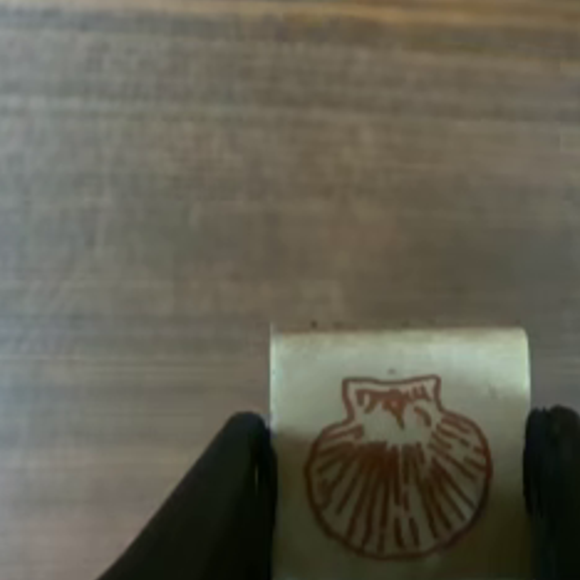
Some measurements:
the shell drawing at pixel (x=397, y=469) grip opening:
2.1 centimeters
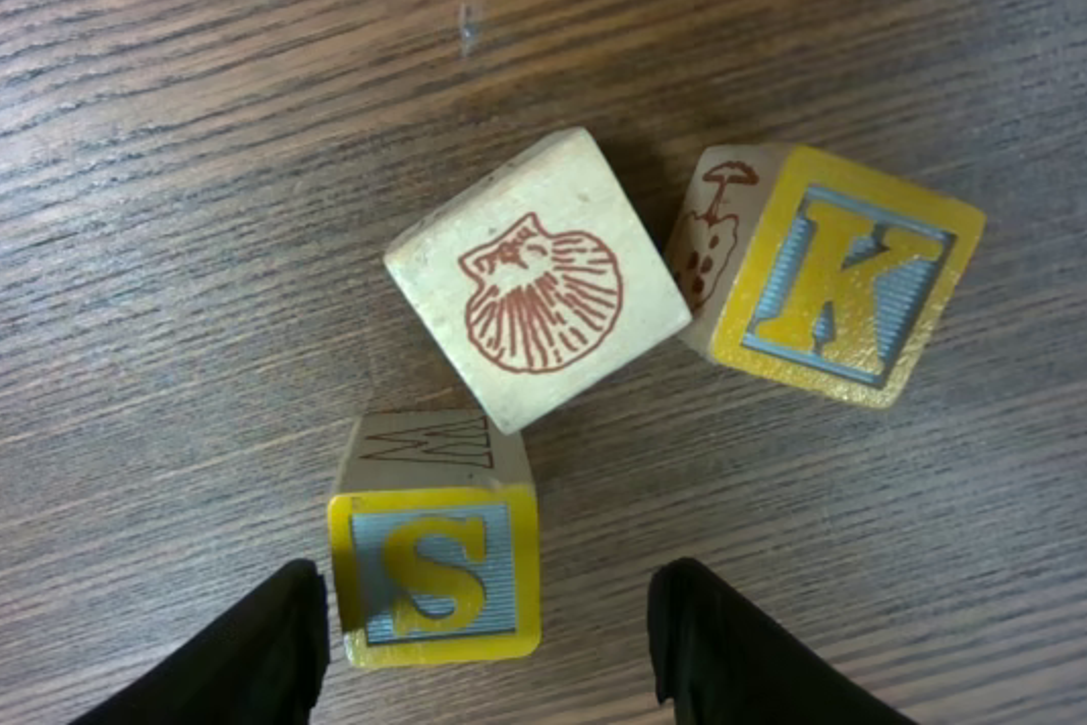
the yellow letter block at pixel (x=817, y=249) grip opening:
3.9 centimeters
